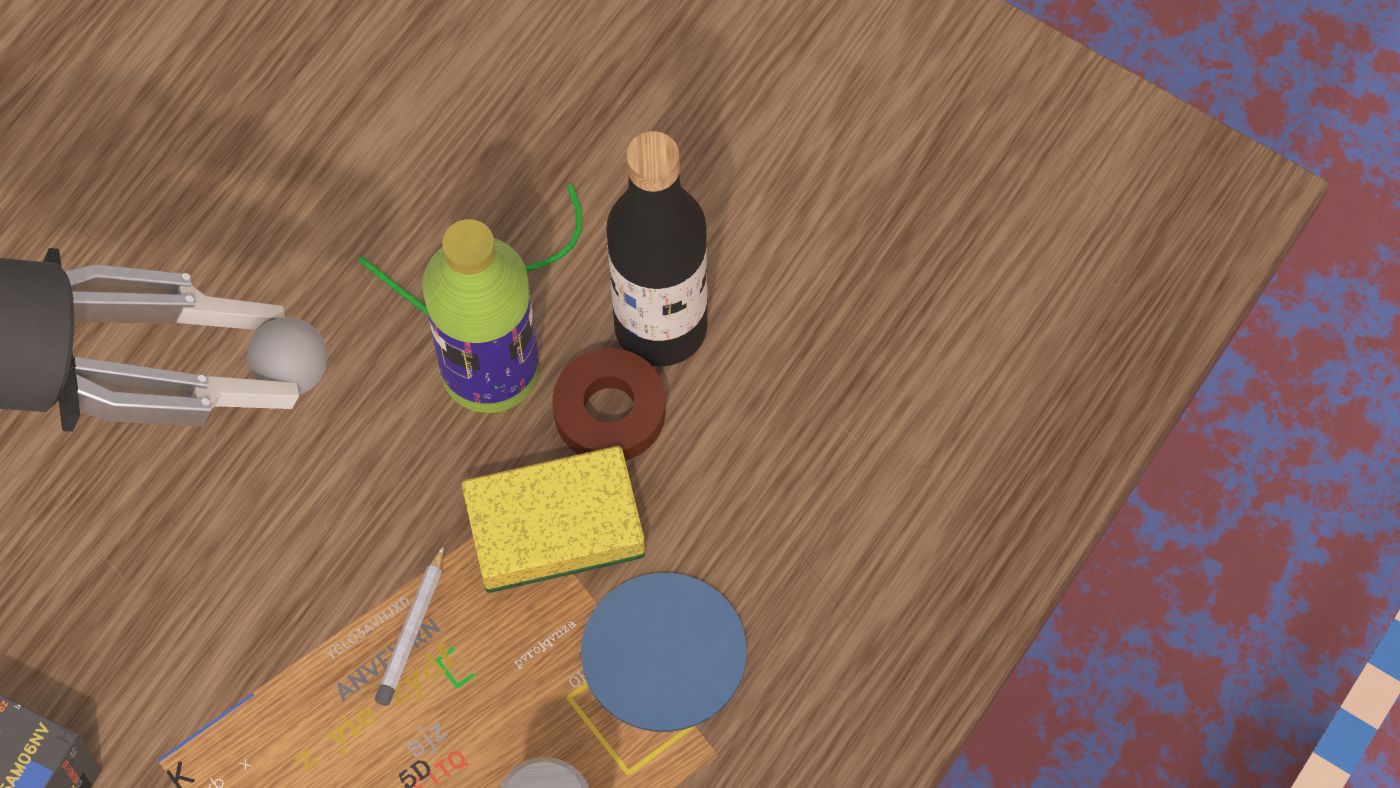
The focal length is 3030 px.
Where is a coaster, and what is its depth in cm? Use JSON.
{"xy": [663, 652], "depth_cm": 185.5}
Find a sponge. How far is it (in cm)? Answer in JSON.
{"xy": [553, 519], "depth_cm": 186.2}
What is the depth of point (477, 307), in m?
1.799
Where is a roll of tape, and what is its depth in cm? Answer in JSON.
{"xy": [604, 376], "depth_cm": 191.3}
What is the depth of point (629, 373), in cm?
191.4
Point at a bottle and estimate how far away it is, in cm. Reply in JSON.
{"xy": [657, 257], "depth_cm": 180.1}
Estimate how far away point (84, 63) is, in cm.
202.8
